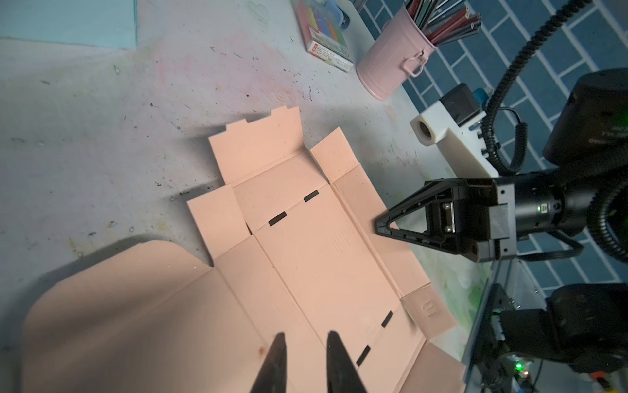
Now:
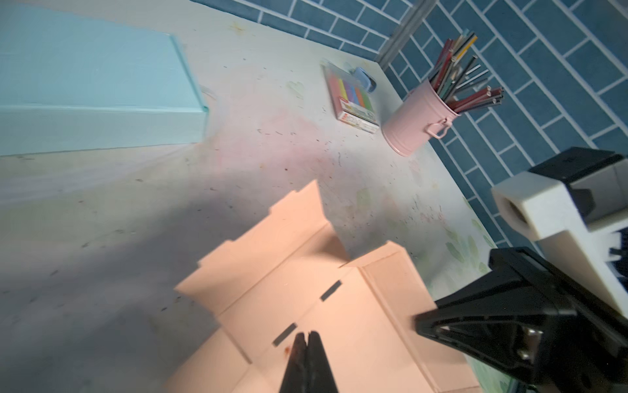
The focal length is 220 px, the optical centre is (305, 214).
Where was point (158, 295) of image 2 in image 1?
[83, 217]
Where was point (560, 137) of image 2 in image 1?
[530, 76]
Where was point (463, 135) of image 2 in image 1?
[439, 82]
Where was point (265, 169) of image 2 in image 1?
[222, 92]
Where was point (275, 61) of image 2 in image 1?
out of view
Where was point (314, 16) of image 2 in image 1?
out of view
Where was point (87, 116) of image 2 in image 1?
out of view
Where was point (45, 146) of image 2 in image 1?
out of view
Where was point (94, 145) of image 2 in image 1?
out of view
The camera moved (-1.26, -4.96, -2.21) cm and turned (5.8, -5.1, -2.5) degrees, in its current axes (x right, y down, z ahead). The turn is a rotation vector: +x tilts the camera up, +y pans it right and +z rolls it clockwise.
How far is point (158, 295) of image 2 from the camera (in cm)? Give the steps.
Same point in image 1: (83, 217)
Lens distortion: small, but non-square pixels can throw off triangulation
Depth by eye ≈ 17.5 cm
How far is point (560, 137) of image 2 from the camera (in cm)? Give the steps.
Same point in image 1: (530, 76)
Lens distortion: small, but non-square pixels can throw off triangulation
Depth by eye ≈ 47.0 cm
